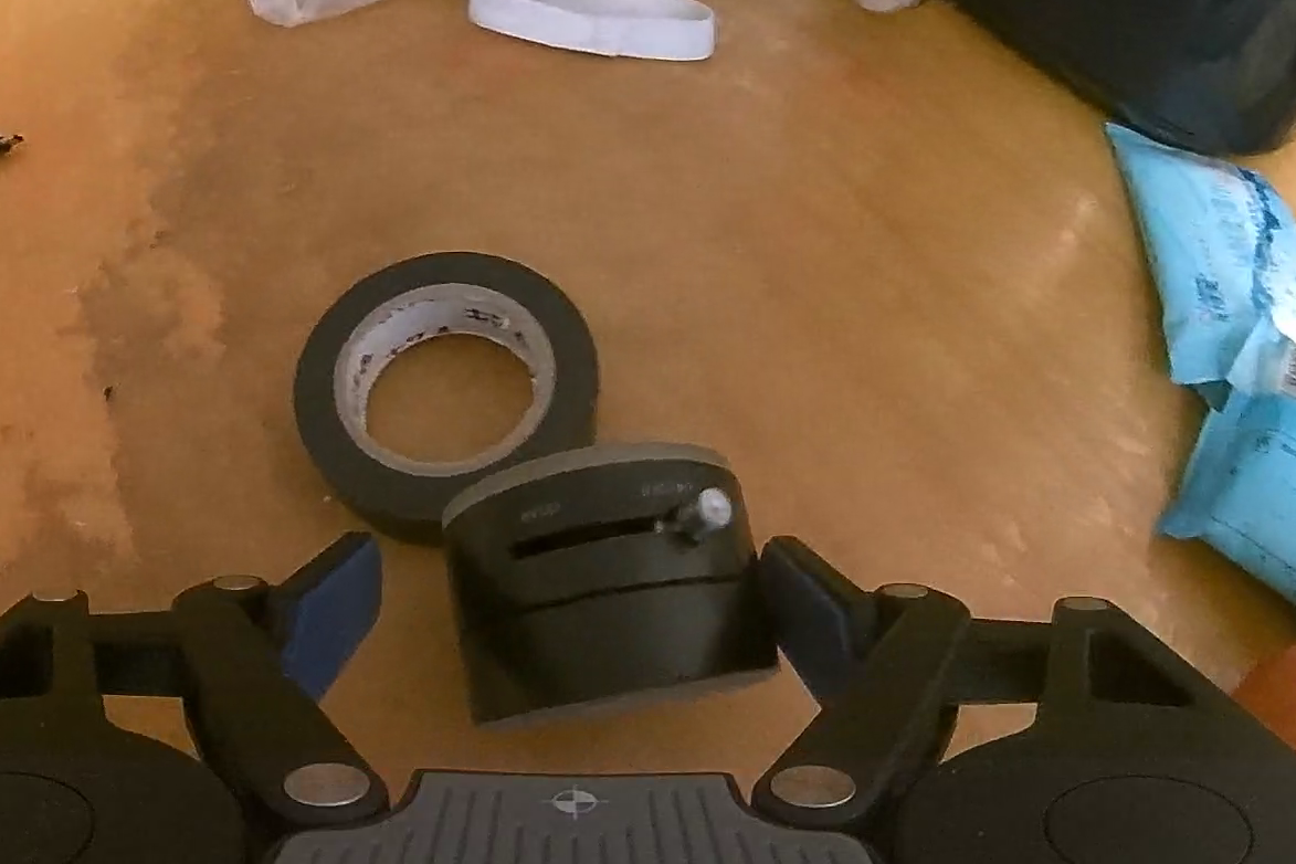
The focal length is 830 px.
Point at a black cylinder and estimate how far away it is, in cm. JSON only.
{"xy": [607, 600], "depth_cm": 10.9}
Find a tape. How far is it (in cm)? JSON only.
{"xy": [446, 390], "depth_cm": 21.0}
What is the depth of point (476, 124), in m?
0.26
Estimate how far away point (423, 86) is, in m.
0.28
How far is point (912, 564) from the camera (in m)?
0.18
